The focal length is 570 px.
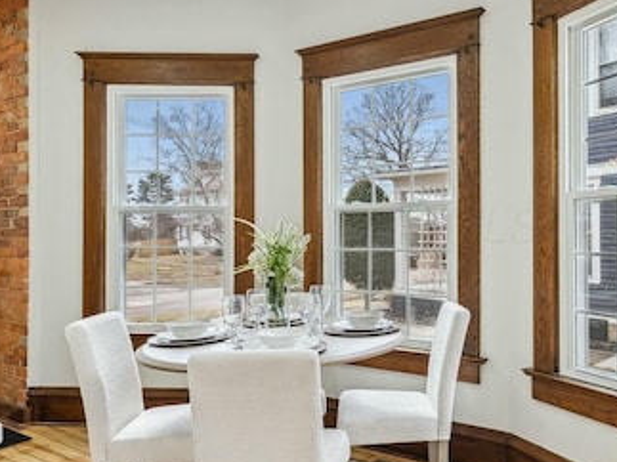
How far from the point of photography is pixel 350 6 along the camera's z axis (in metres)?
3.47

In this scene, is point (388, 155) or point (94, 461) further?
point (388, 155)

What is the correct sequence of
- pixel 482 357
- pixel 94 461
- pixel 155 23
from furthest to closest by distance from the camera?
1. pixel 155 23
2. pixel 482 357
3. pixel 94 461

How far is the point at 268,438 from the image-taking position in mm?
1742

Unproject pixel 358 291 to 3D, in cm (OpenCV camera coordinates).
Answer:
(32, 36, 349)

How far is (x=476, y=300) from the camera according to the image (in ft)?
9.49

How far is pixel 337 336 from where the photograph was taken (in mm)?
2625

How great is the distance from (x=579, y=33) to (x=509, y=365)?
1.62 meters

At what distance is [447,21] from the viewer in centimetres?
297

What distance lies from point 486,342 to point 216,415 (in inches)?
64.1

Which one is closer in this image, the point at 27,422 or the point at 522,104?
the point at 522,104

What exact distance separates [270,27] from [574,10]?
206 cm

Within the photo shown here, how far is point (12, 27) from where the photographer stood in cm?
426

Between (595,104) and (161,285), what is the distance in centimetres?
290

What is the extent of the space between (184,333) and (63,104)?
7.18ft

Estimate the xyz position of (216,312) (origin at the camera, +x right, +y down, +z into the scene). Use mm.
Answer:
(-565, 530, 3938)

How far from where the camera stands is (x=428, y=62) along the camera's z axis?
309cm

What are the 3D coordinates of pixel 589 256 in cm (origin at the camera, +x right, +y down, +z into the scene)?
(124, 11, 235)

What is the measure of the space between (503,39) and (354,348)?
5.55ft

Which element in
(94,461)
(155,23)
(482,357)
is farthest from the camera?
(155,23)

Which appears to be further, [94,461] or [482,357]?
[482,357]

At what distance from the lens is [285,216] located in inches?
147

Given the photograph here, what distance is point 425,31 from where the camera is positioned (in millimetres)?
3068
